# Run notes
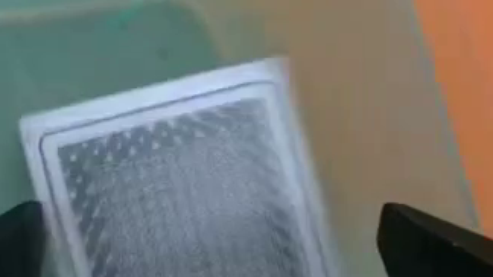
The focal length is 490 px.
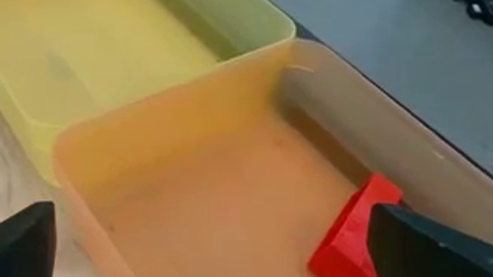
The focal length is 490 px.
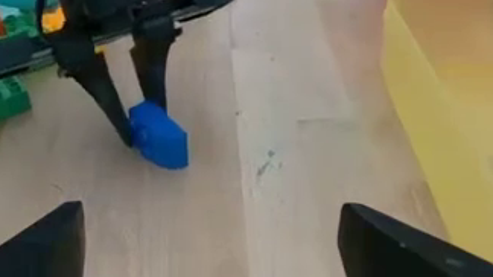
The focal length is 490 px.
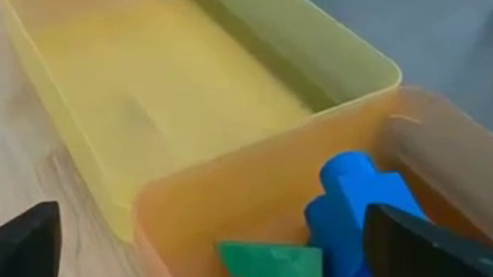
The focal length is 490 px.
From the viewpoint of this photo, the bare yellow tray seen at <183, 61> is 38.5 cm away.
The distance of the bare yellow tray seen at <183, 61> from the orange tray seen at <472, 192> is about 21.7 cm.
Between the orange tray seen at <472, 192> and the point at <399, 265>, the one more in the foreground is the point at <399, 265>.
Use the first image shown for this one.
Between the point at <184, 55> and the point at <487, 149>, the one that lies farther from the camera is the point at <487, 149>.
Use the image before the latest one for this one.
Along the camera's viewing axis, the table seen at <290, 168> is 35.6 cm out.
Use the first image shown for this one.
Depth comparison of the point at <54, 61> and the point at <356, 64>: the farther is the point at <356, 64>.
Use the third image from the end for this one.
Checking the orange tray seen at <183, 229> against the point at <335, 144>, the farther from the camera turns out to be the point at <335, 144>.
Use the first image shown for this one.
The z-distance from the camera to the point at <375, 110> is 20.3 cm.
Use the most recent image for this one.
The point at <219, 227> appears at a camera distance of 26.8 cm.
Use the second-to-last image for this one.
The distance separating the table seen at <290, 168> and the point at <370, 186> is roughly 5.5 cm.
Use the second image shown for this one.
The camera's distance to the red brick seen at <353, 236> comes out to 27.2 cm.
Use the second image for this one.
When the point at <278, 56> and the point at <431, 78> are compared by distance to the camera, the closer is the point at <278, 56>.
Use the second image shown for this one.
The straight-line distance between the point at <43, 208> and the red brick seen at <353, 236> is 20.4 cm.
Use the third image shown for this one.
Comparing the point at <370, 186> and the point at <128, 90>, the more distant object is the point at <128, 90>.
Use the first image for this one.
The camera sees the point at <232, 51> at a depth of 17.7 cm.
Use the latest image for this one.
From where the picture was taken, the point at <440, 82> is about 194.3 cm away.
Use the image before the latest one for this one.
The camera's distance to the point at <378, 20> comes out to 51.0 cm.
